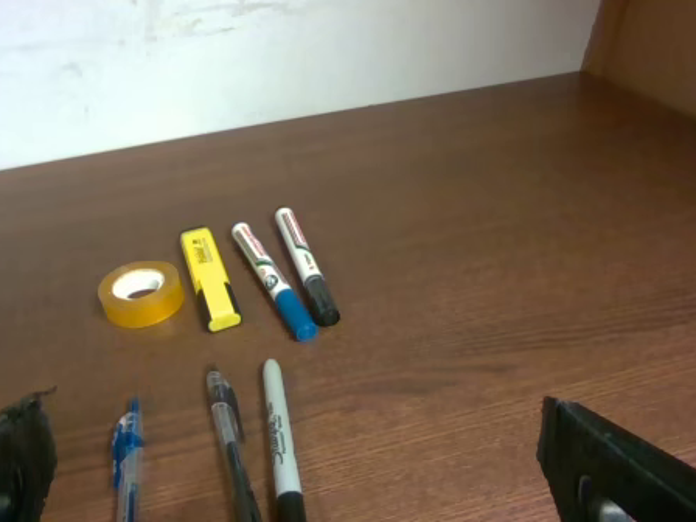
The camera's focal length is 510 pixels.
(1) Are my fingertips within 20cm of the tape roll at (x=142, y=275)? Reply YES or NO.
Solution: NO.
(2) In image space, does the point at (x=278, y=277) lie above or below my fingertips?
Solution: Above.
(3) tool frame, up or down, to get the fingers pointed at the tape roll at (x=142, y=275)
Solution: Down.
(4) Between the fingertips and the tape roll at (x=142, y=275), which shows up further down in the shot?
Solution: The fingertips.
